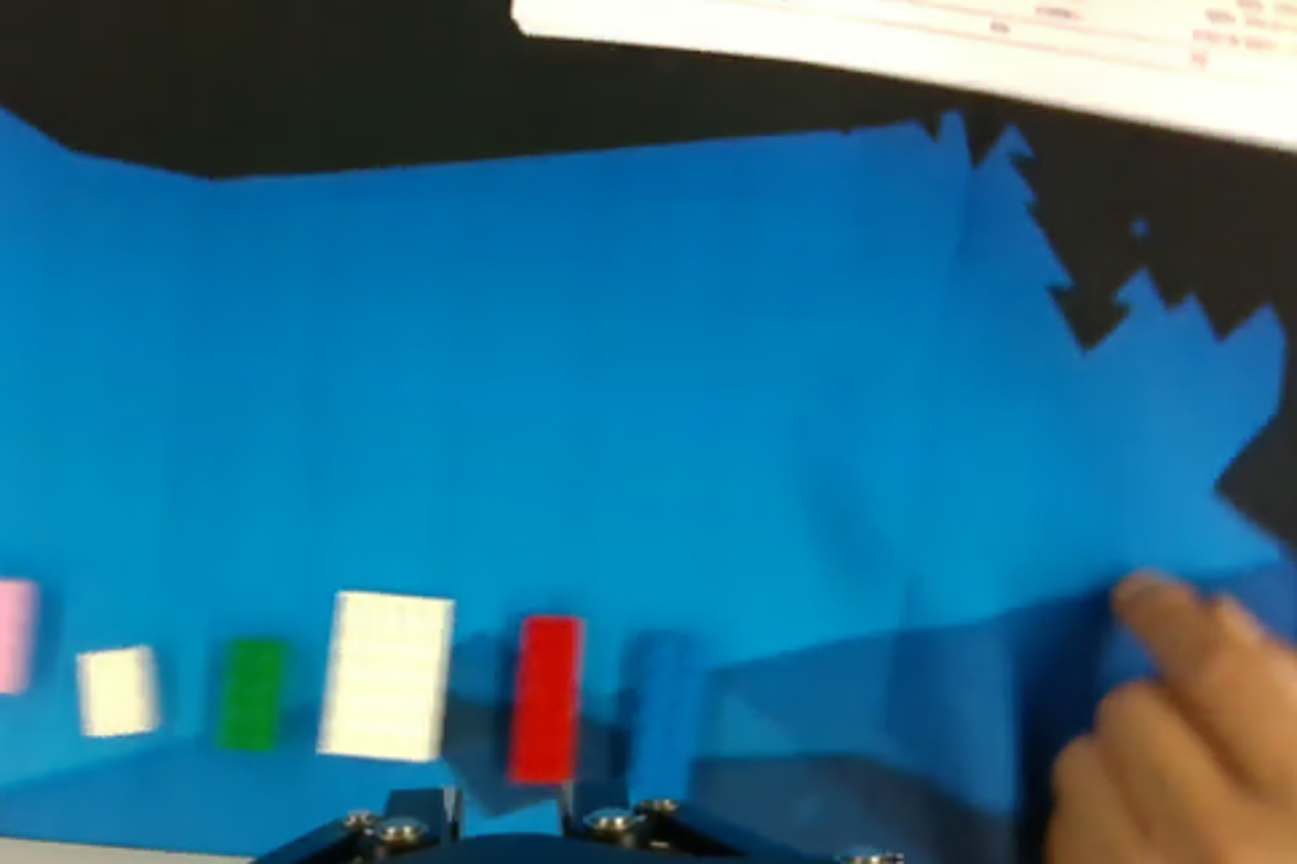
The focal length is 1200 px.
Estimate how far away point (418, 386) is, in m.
0.359
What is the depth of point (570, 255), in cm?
35.9
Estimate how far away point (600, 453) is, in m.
0.360
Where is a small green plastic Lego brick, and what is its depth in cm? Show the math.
Location: (250, 720)
Endpoints: (247, 750), (255, 641)
Apparent size = sqrt((255 - 247)^2 + (750 - 641)^2) = 109 px
Real size: about 3.1 cm
Distance = focal length * real size / apparent size = 1200 * 3.1 / 109 = 34.1 cm
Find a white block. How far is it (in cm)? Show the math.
Location: (119, 670)
Endpoints: (114, 651), (122, 734)
Apparent size = sqrt((122 - 114)^2 + (734 - 651)^2) = 83 px
Real size: about 2.4 cm
Distance = focal length * real size / apparent size = 1200 * 2.4 / 83 = 34.7 cm
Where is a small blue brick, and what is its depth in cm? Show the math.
Location: (672, 667)
Endpoints: (635, 715), (699, 719)
Apparent size = sqrt((699 - 635)^2 + (719 - 715)^2) = 64 px
Real size: about 1.9 cm
Distance = focal length * real size / apparent size = 1200 * 1.9 / 64 = 35.6 cm
